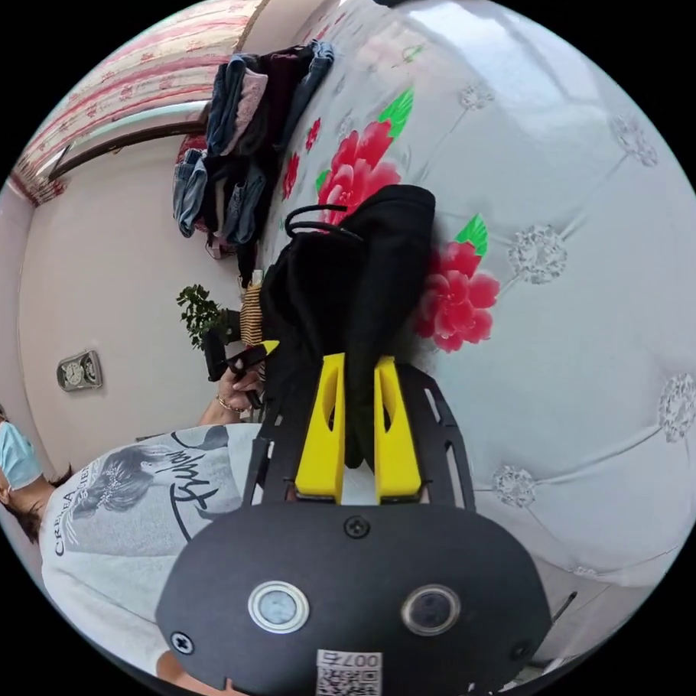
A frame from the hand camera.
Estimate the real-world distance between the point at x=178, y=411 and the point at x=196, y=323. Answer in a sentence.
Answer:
A string stretched from the point at x=178, y=411 to the point at x=196, y=323 would measure 0.734 meters.
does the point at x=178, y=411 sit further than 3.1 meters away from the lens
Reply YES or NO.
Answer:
NO
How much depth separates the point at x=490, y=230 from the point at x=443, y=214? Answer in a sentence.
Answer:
Along the viewing axis, the point at x=443, y=214 lies beyond the point at x=490, y=230 by 0.027 meters.
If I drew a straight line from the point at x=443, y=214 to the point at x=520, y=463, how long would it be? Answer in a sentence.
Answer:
In the real scene, the point at x=443, y=214 and the point at x=520, y=463 are separated by 0.166 meters, point to point.
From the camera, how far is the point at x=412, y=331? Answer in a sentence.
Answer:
From the viewpoint of this photo, the point at x=412, y=331 is 0.162 meters away.
